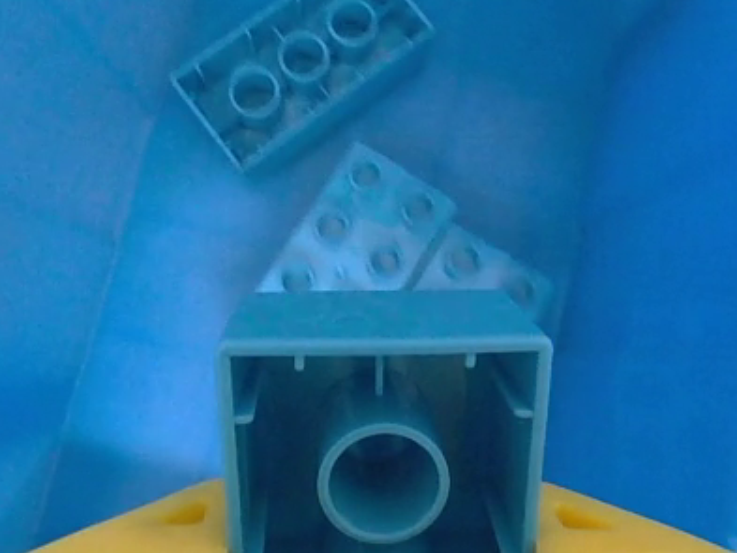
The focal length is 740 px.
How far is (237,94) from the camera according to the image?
195 mm

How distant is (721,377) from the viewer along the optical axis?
0.112 m

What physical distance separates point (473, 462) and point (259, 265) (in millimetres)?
135

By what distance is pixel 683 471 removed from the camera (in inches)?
4.61

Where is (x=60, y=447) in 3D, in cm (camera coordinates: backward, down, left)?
(-20.1, 4.6, 8.4)

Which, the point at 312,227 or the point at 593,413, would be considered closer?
the point at 593,413

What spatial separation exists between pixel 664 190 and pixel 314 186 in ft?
0.317

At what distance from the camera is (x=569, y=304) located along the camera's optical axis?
203 millimetres

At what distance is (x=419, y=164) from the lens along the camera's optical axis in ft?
0.696

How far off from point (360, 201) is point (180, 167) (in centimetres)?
5.6

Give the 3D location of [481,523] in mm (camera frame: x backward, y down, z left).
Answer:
(-80, 27, -12)

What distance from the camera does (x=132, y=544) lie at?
7.4 centimetres

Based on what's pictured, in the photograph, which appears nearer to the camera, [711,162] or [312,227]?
[711,162]

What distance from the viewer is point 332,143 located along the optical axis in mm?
212

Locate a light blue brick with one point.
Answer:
(383, 439)

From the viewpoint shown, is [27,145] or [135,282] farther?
[135,282]

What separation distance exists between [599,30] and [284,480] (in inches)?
7.20

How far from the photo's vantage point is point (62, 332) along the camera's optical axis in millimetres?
185
